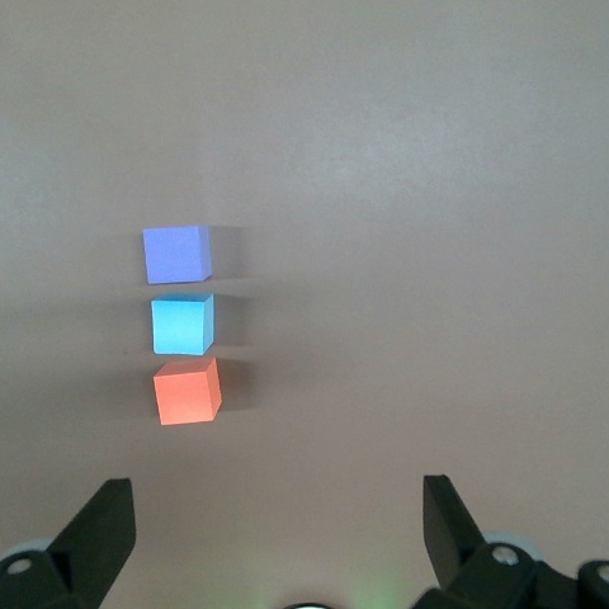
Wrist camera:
**Question:** Determine the displacement, expressed in the gripper frame, that brings the fingertips to the blue block at (176, 250). Use inches.
**Answer:** 5.1 inches to the left, 3.0 inches up, 14.9 inches forward.

**Question:** how far forward along the gripper's pointing direction is the orange block at (188, 390) relative to the finger tips
Use inches.
**Answer:** 15.5 inches.

**Question:** In the left-right direction, how far is the orange block at (188, 390) from the fingers in inches?
**Answer:** 5.0 inches to the left.

